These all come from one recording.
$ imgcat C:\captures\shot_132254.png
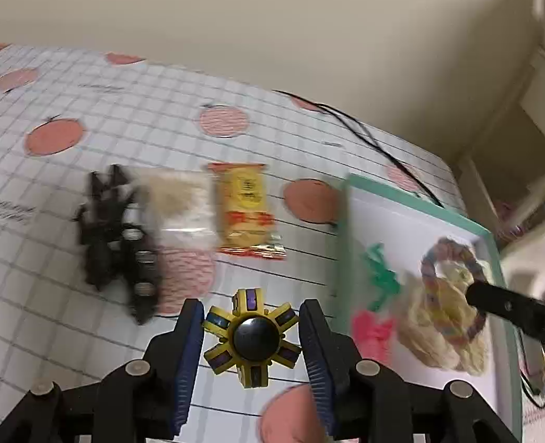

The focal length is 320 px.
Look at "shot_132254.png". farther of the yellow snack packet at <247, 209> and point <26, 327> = the yellow snack packet at <247, 209>
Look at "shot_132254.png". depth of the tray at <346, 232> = 0.28 m
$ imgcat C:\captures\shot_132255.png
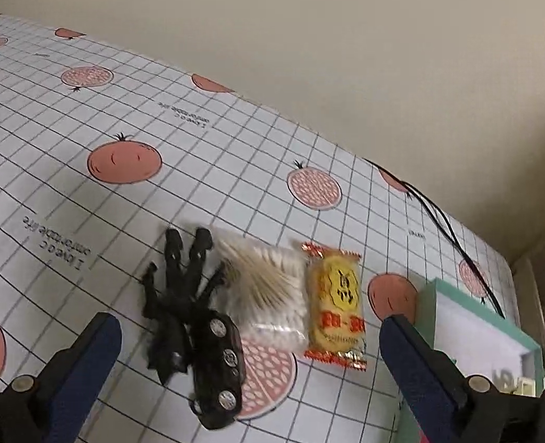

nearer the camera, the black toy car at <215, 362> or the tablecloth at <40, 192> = the black toy car
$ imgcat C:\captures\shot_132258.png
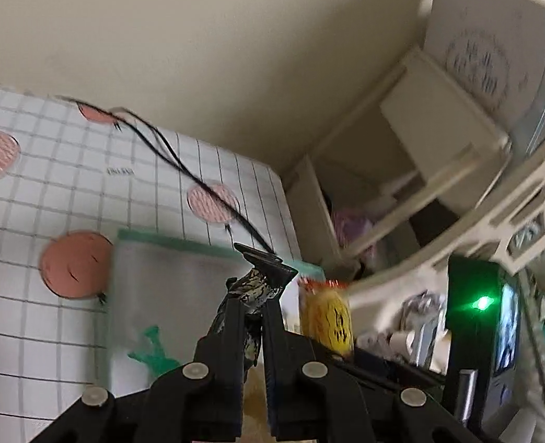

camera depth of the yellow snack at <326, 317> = 0.24 m
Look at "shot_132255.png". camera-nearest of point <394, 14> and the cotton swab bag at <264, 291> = the cotton swab bag at <264, 291>
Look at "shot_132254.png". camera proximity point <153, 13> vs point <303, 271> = point <303, 271>
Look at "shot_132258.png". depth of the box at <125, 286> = 0.24 m
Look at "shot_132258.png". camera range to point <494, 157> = 0.30 m
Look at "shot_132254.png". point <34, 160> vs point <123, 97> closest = point <34, 160>
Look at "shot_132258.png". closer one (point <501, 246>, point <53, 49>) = point <53, 49>
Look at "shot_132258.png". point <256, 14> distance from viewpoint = 0.35 m
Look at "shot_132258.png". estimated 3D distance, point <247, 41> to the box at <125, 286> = 0.34 m
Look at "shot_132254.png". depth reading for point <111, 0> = 0.39 m
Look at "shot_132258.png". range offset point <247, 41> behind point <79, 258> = 0.15 m
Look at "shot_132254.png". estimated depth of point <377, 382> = 0.07 m
